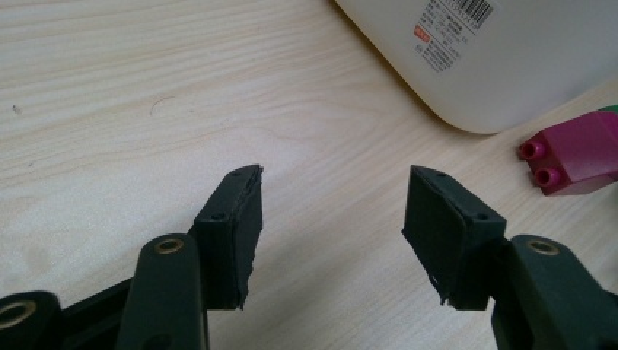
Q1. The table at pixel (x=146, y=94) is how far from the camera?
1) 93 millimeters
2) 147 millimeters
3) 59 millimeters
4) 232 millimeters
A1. 2

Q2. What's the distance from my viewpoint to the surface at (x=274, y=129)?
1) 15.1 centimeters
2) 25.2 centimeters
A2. 1

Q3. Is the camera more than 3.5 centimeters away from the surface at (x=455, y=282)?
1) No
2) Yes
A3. 2

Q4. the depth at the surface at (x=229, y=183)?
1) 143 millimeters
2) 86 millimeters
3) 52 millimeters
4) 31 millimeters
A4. 2

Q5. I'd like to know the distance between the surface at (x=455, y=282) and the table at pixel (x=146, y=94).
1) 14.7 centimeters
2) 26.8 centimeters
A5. 1

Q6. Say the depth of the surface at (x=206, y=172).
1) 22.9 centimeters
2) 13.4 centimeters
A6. 2

